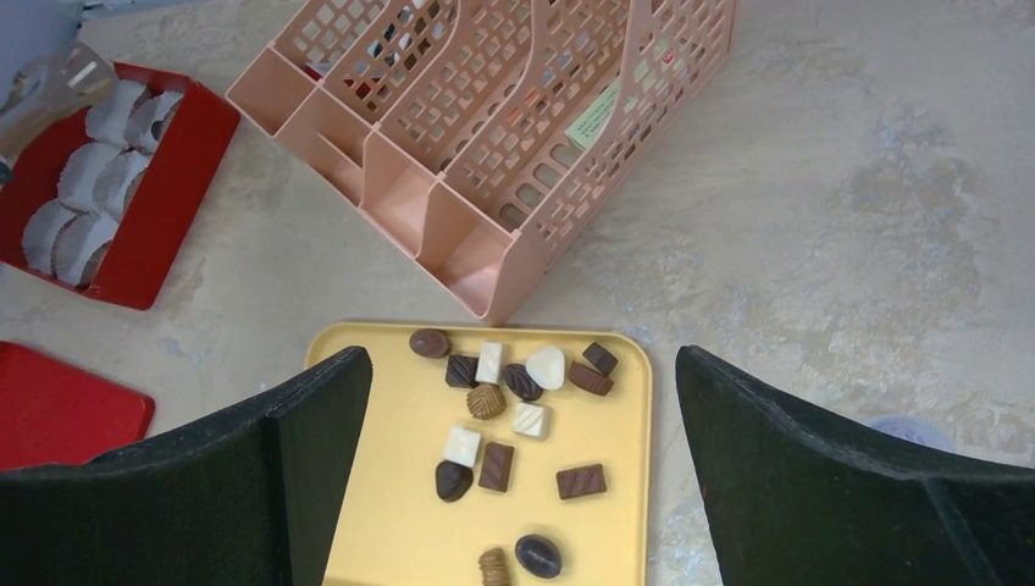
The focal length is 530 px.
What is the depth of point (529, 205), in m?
0.473
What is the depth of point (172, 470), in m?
0.067
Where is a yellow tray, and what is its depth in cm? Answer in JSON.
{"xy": [411, 540], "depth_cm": 42.8}
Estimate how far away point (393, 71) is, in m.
0.508
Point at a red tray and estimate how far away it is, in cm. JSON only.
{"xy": [192, 147], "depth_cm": 55.2}
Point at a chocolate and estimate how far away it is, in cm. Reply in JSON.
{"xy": [580, 481], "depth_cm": 39.4}
